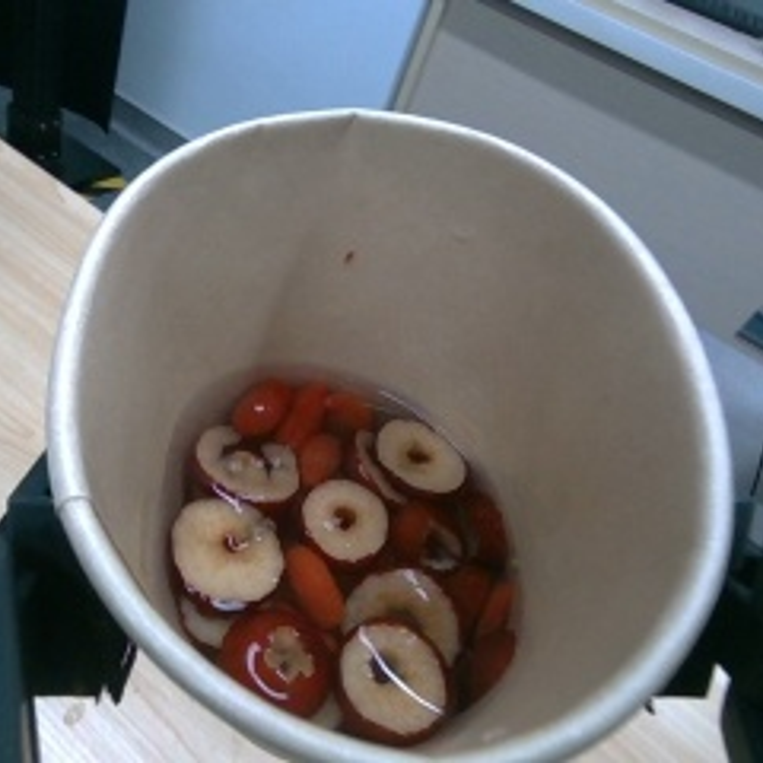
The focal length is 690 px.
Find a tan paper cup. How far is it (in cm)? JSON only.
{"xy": [357, 246], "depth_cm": 12.3}
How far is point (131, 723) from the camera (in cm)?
28.8
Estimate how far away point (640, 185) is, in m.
1.239
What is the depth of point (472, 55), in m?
1.319
